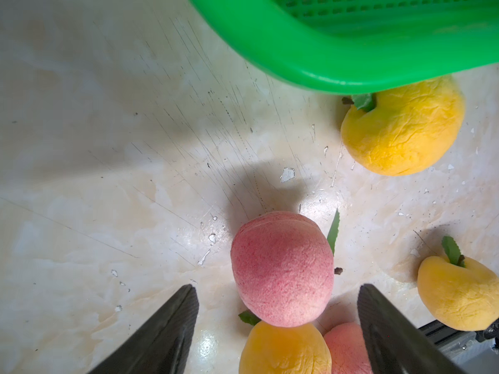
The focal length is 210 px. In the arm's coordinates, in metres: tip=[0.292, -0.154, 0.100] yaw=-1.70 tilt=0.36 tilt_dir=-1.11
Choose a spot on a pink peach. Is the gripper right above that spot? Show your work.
Pink peach: at (283, 269)
Going straight down, the gripper lands at: (255, 248)
Error right in the image ≈ 0.014 m
Error up in the image ≈ -0.006 m
Image right, in the arm's axes = (cos(yaw), sin(yaw)) = (cos(-1.70), sin(-1.70)) = (-0.129, -0.992)
Image up, in the arm's axes = (-sin(yaw), cos(yaw)) = (0.992, -0.129)
Move = error right * image right + error up * image up = 0.014 * (-0.129, -0.992) + (-0.006) * (0.992, -0.129) = (-0.008, -0.013) m
New position = tip + move = (0.292, -0.154) + (-0.008, -0.013) = (0.284, -0.167) m
Length of the move = sqrt((-0.008)^2 + (-0.013)^2) = 0.015 m
Lined up (within 0.02 m)? 0.015 < 0.02, so yes
